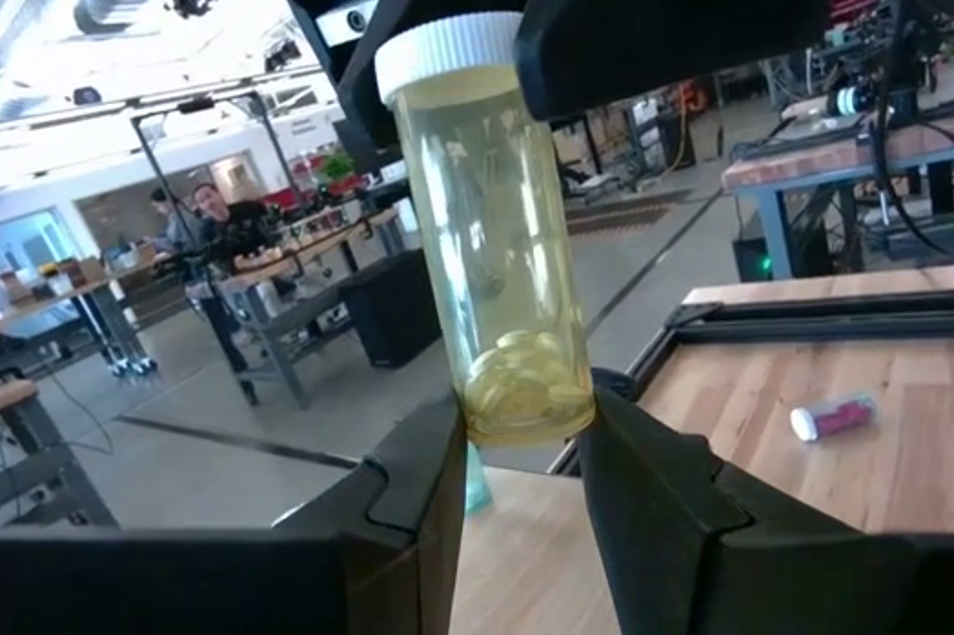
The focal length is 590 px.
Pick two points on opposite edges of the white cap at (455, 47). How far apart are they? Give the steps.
Physical span: about 2.4 cm
Opposite edges: (375, 74), (517, 28)
Span in pixels = sqrt((517 - 375)^2 + (74 - 28)^2) = 149 px
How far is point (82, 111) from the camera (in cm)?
486.3
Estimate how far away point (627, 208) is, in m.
5.28
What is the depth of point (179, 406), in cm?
422.7
